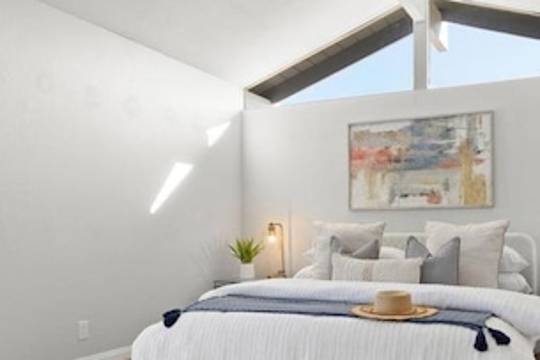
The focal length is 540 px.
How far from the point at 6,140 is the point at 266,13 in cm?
228

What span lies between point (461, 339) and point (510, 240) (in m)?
2.20

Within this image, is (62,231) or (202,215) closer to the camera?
(62,231)

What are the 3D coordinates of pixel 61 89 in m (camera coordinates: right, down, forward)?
(-1.42, -0.61, 4.07)

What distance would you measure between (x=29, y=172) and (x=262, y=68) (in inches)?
102

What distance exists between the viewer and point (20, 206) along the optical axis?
3.76 m

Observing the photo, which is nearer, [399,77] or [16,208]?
[16,208]

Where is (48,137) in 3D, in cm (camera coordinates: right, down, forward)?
(-148, -27, 396)

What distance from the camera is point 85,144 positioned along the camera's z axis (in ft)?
13.8

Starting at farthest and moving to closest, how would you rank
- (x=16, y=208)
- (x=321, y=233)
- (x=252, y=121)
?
(x=252, y=121), (x=321, y=233), (x=16, y=208)

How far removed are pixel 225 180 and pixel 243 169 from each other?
0.31 m

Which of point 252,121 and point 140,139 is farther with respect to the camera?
point 252,121

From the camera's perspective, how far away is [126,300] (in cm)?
441

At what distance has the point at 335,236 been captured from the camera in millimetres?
4178

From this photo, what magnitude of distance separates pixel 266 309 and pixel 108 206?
1.87 m

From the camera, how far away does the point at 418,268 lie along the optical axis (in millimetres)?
3465

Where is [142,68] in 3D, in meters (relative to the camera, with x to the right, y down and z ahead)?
(-1.01, -0.89, 4.73)

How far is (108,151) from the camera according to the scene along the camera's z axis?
436 cm

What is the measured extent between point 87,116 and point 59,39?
1.76 feet

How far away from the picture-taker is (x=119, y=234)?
4.38m

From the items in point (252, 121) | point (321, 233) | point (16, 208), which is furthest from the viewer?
point (252, 121)

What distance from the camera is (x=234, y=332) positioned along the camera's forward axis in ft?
9.51

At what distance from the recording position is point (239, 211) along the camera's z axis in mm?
5648
